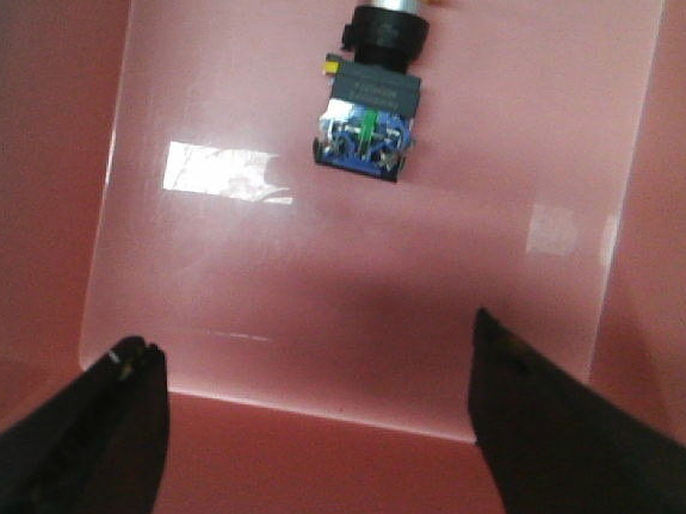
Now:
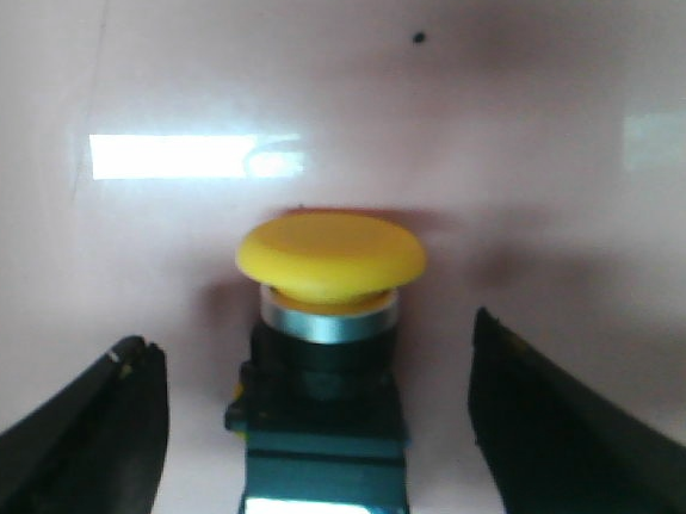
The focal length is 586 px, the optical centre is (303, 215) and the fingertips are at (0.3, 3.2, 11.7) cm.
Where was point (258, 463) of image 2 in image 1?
[341, 79]
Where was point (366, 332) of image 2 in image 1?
[414, 10]
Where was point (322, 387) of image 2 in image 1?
[386, 37]
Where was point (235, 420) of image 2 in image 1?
[333, 56]
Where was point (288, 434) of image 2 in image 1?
[360, 66]
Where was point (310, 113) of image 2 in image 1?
out of view
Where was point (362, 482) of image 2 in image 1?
[394, 98]
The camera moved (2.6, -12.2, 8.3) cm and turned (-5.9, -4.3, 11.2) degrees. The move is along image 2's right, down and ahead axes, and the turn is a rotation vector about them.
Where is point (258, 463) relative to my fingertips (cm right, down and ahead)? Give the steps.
Match in image 1: (341, 79)
Lens distortion: small
Corrected for the turn = (341, 79) rotated by (5.9, 4.3, -11.2) degrees = (353, 3)
Parallax in y = 3 - 463 = -460 px
Pixels from centre = 3 - 215 = -212 px
Depth = (focal length · move down - pixels from centre · move ahead) / parallax = (586 · (-12.2) - (-212) · 8.3) / (-460) = (-7149.2 - (-1759.6)) / (-460) = -5389.6 / (-460) = 11.7 cm
Right of the camera = (x - centre x) · depth / focal length = (258 - 303) · 11.7 / 586 = -0.9 cm
Down from the camera = (y - centre y) · depth / focal length = (463 - 215) · 11.7 / 586 = 5.0 cm
Offset = (right, down, depth) - fingertips = (-0.9, 5.0, 11.7) - (0.3, 3.2, 11.7) = (-1.2, 1.8, 0.0) cm
Would closing now pinch that exact spot? maybe
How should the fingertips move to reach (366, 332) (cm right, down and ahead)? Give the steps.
Match in image 1: (414, 10)
Lens distortion: small
Corrected for the turn = (414, 10) rotated by (5.9, 4.3, -11.2) degrees = (415, -87)
Parallax in y = -87 - 332 = -419 px
Pixels from centre = -87 - 215 = -302 px
Depth = (focal length · move down - pixels from centre · move ahead) / parallax = (586 · (-12.2) - (-302) · 8.3) / (-419) = (-7149.2 - (-2506.6)) / (-419) = -4642.6 / (-419) = 11.1 cm
Right of the camera = (x - centre x) · depth / focal length = (366 - 303) · 11.1 / 586 = 1.2 cm
Down from the camera = (y - centre y) · depth / focal length = (332 - 215) · 11.1 / 586 = 2.2 cm
Offset = (right, down, depth) - fingertips = (1.2, 2.2, 11.1) - (0.3, 3.2, 11.7) = (0.9, -1.0, -0.6) cm
Would closing now pinch that exact spot? maybe
